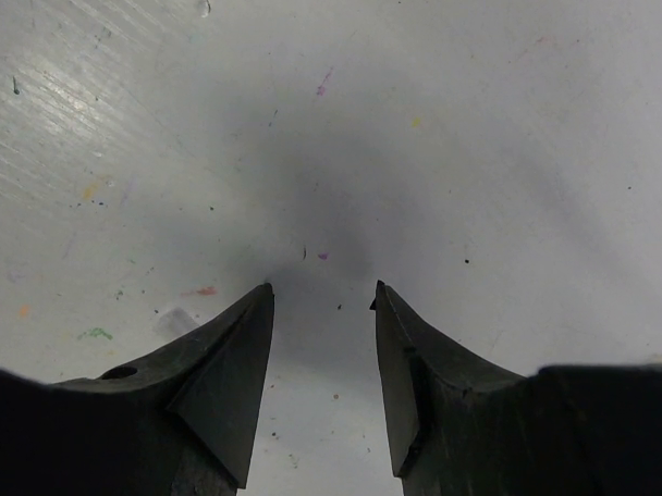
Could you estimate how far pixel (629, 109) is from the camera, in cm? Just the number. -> 14
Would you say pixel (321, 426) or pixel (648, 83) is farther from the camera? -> pixel (321, 426)
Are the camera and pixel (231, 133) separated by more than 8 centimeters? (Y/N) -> Y
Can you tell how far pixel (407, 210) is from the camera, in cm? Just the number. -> 15
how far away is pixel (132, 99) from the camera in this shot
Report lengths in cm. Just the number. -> 12
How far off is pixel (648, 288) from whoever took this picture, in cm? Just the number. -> 19
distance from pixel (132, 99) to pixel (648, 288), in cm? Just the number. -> 22
